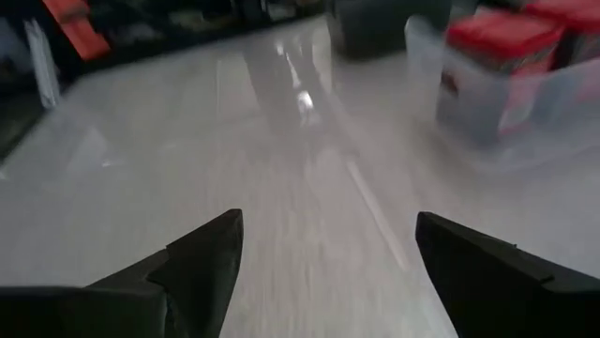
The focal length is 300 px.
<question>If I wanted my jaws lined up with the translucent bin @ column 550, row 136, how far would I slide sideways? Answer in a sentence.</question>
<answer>With respect to the gripper tips, the lateral displacement of the translucent bin is 19.3cm to the right.</answer>
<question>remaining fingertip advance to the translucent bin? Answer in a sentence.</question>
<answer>For the fingertips to be even with the translucent bin, the arm must advance 14.3cm.</answer>
